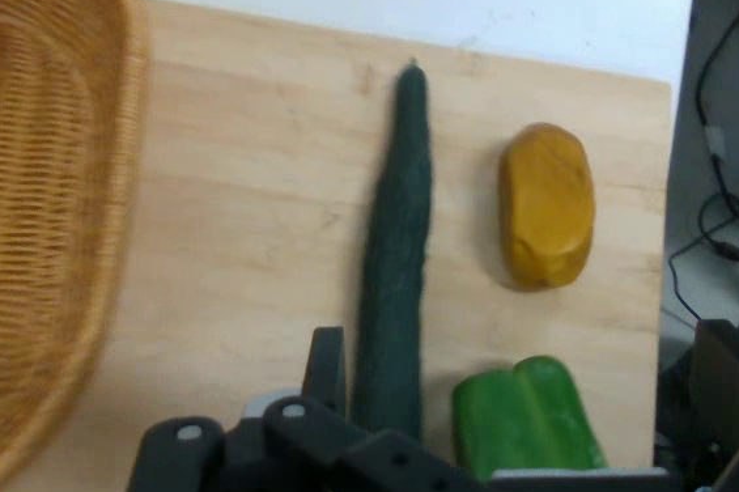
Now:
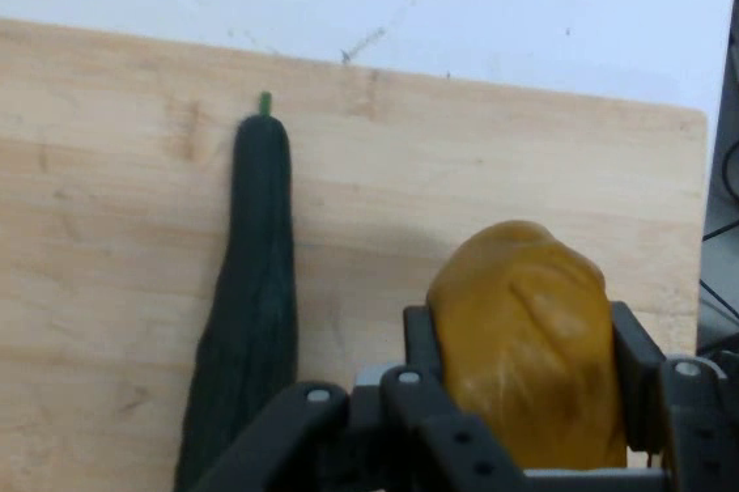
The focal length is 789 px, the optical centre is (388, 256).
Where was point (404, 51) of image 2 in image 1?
[487, 46]
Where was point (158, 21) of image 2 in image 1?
[340, 23]
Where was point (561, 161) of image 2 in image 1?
[584, 105]
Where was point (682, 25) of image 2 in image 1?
[655, 39]
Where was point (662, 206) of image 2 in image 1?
[644, 132]
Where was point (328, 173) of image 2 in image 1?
[445, 105]
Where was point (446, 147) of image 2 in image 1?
[515, 94]
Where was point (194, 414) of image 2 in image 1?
[379, 214]
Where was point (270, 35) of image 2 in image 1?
[406, 34]
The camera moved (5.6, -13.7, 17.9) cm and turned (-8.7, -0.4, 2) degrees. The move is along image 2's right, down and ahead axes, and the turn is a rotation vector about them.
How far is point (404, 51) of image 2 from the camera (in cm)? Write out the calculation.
Same point in image 1: (487, 46)
Lens distortion: small
Without the rotation = (487, 46) rotated by (8.7, 0.4, -2) degrees = (488, -93)
Shift in y = -93 - 51 = -144 px
Pixels from centre = -93 - 256 = -349 px
Depth = (focal length × move down - pixels from centre × move ahead) / shift = (789 × (-13.7) - (-349) × 17.9) / (-144) = (-10809.3 - (-6247.1)) / (-144) = -4562.2 / (-144) = 31.7 cm
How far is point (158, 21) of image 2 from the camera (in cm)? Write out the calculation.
Same point in image 1: (340, 23)
Lens distortion: small
Without the rotation = (340, 23) rotated by (8.7, 0.4, -2) degrees = (332, -112)
Shift in x = 332 - 158 = 174 px
Pixels from centre = 332 - 388 = -56 px
Depth = (focal length × move right - pixels from centre × move ahead) / shift = (789 × 5.6 - (-56) × 17.9) / 174 = (4418.4 - (-1002.4)) / 174 = 5420.8 / 174 = 31.2 cm
